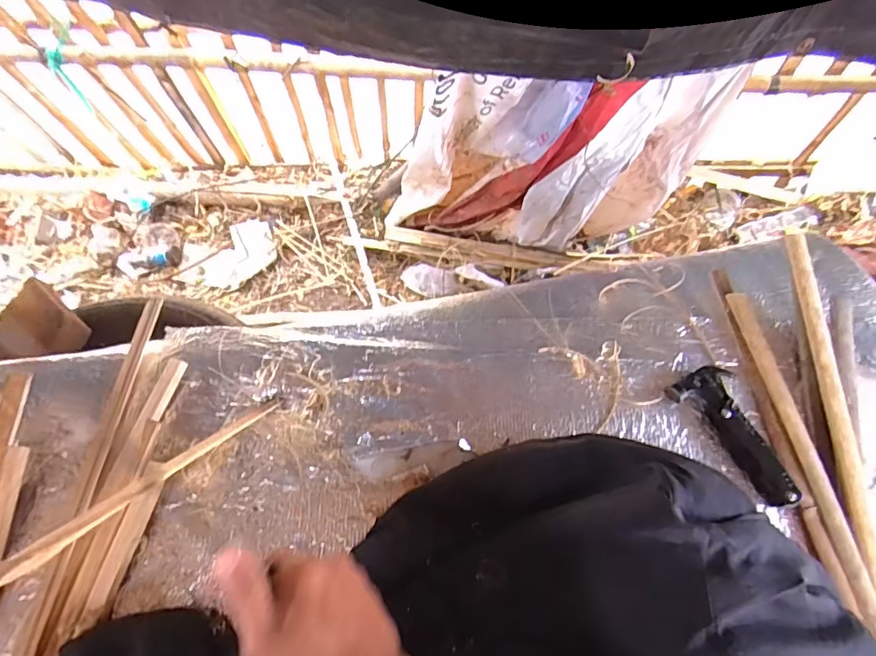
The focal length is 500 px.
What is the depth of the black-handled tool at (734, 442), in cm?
53.6
